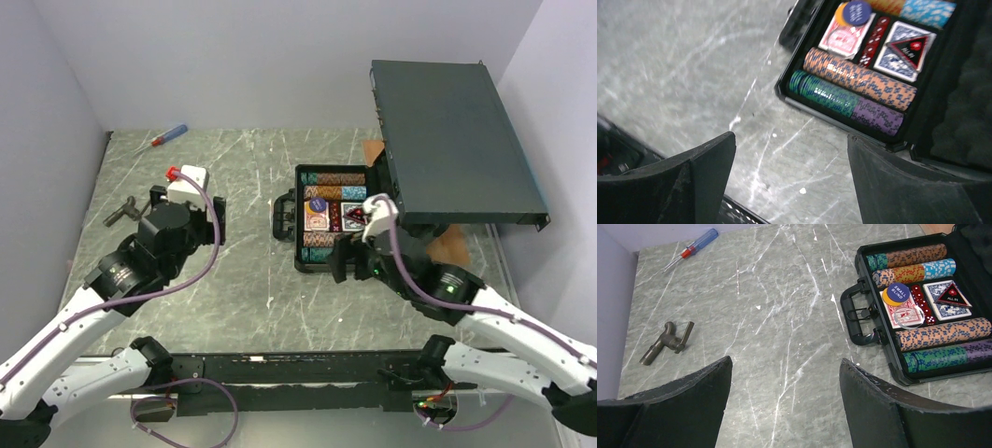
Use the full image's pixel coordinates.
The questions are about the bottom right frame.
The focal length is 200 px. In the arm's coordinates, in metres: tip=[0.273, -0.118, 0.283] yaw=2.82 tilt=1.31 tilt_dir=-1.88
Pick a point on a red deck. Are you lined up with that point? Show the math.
Red deck: at (890, 312)
Going straight down, the gripper lands at: (796, 402)
Error right in the picture ~ 0.201 m
Error up in the picture ~ 0.179 m
Picture right, in the arm's axes = (cos(yaw), sin(yaw)) = (cos(2.82), sin(2.82)) = (-0.949, 0.316)
Picture up, in the arm's axes = (-sin(yaw), cos(yaw)) = (-0.316, -0.949)
Move = error right * picture right + error up * picture up = 0.201 * (-0.949, 0.316) + 0.179 * (-0.316, -0.949) = (-0.247, -0.106) m
Goal = tip + move = (0.273, -0.118) + (-0.247, -0.106) = (0.026, -0.224) m
Length of the move = sqrt((-0.247)**2 + (-0.106)**2) = 0.269 m
Lined up (within 0.02 m)? 0.269 >= 0.02, so no
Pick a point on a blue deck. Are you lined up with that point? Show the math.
Blue deck: at (945, 305)
Going straight down, the gripper lands at: (796, 402)
Error right in the picture ~ 0.317 m
Error up in the picture ~ 0.190 m
Picture right, in the arm's axes = (cos(yaw), sin(yaw)) = (cos(2.82), sin(2.82)) = (-0.949, 0.316)
Picture up, in the arm's axes = (-sin(yaw), cos(yaw)) = (-0.316, -0.949)
Move = error right * picture right + error up * picture up = 0.317 * (-0.949, 0.316) + 0.190 * (-0.316, -0.949) = (-0.361, -0.080) m
Goal = tip + move = (0.273, -0.118) + (-0.361, -0.080) = (-0.088, -0.198) m
Length of the move = sqrt((-0.361)**2 + (-0.080)**2) = 0.370 m
Lined up (within 0.02 m)? 0.370 >= 0.02, so no
